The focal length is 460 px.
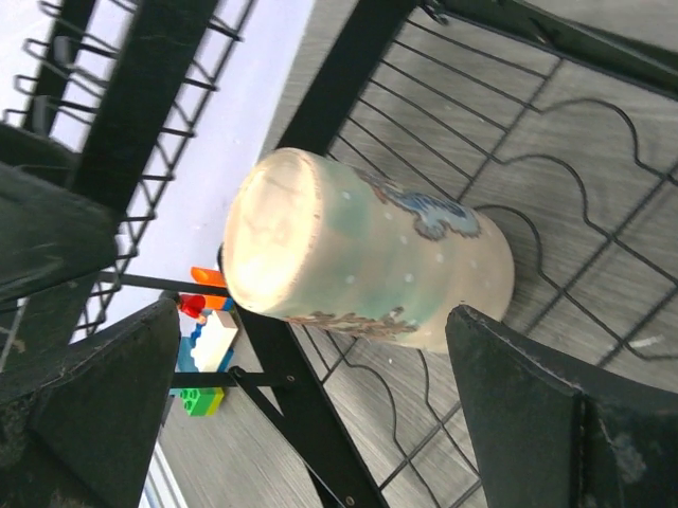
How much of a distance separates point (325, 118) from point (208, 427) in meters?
0.363

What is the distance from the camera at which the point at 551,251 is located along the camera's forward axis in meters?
0.254

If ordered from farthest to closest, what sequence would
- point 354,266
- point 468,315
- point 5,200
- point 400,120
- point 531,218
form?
1. point 400,120
2. point 531,218
3. point 354,266
4. point 468,315
5. point 5,200

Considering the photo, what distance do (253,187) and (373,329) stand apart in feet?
0.291

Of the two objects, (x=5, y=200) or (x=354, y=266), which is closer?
(x=5, y=200)

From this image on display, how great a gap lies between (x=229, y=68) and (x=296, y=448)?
1.560 feet

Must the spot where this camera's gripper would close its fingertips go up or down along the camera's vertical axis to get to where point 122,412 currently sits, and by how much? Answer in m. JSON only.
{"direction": "down", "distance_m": 0.017}

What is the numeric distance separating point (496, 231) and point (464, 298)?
5.5cm

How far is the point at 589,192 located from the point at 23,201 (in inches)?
9.89

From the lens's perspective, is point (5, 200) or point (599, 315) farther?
point (599, 315)

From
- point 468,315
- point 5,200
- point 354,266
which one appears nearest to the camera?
point 5,200

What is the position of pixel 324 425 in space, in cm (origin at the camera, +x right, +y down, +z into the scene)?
(-1.0, 12.1, 32.0)

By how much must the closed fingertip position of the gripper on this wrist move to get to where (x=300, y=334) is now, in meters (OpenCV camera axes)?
(-0.025, 0.050, 0.246)

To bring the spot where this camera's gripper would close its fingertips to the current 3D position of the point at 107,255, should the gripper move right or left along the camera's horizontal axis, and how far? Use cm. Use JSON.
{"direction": "left", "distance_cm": 4.2}

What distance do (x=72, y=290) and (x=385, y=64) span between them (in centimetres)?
32.3

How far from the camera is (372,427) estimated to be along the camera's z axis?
1.047 feet

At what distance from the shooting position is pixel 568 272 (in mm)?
245

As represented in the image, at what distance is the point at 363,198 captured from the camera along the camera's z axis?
196 millimetres

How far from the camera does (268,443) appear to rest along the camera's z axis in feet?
1.405

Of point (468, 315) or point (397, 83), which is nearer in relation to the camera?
point (468, 315)

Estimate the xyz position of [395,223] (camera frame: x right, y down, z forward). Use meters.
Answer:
(0.025, -0.013, 0.205)

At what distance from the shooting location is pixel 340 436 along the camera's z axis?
1.052ft

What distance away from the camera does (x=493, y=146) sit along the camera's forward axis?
29.4cm

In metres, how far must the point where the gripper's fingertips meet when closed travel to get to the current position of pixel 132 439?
0.063

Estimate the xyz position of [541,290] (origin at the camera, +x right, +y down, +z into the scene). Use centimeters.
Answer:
(11.0, 2.0, 25.3)

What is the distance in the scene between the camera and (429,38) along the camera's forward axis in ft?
1.164

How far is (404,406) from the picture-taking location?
302 millimetres
